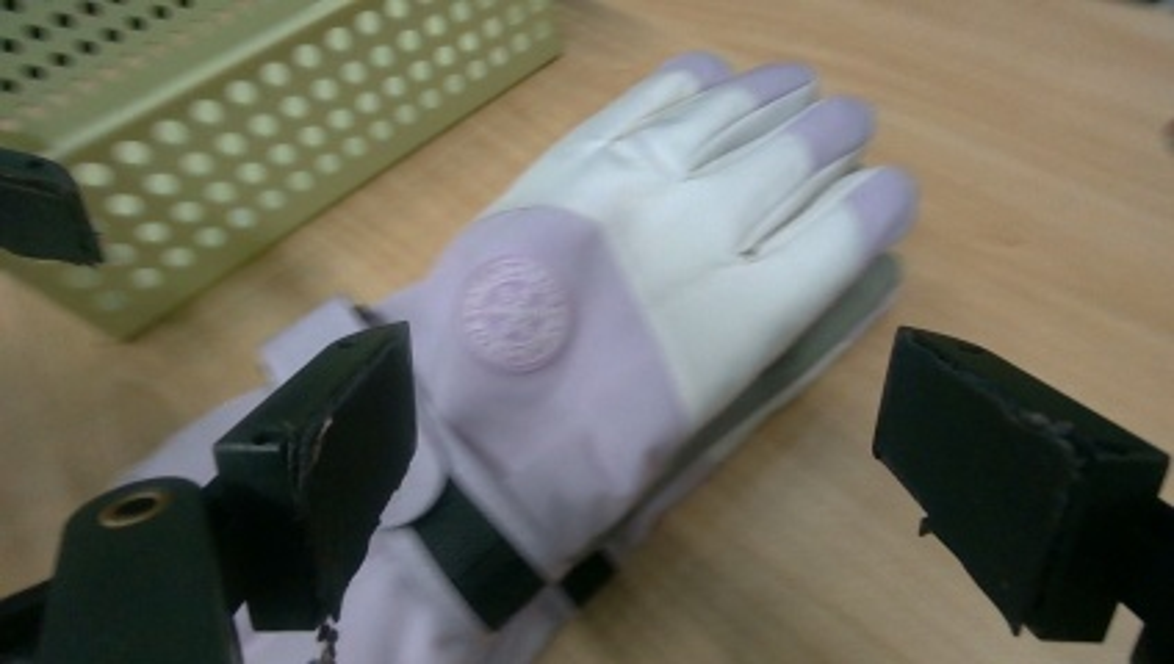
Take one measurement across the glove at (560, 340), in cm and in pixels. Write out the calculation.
Physical size: about 10.3 cm
Edge pixels: (458, 238), (699, 478)
Size in pixels = sqrt((699 - 458)^2 + (478 - 238)^2) = 340 px
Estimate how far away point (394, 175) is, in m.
0.302
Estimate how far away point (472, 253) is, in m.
0.160
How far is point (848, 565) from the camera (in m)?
0.174
